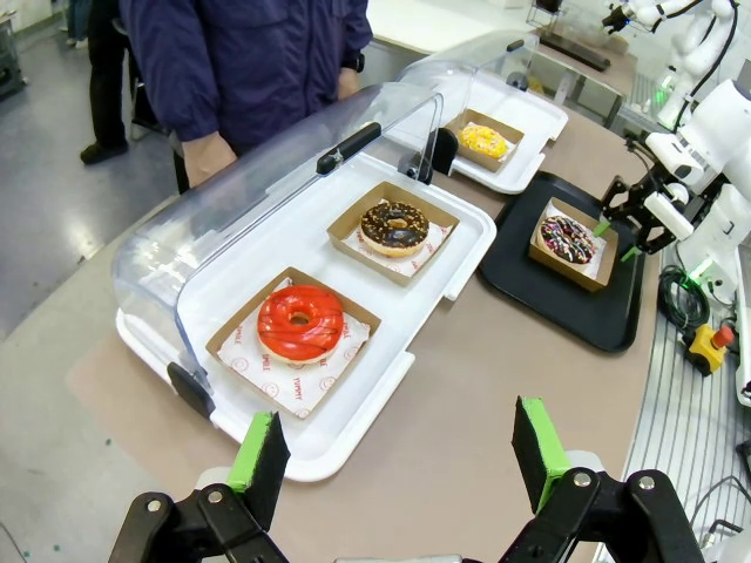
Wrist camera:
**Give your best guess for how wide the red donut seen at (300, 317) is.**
Probably around 3.7 inches.

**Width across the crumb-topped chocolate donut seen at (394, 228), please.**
Just about 3.5 inches.

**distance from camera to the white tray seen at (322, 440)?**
It's 16.0 inches away.

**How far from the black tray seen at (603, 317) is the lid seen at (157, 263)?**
Just about 22.3 inches.

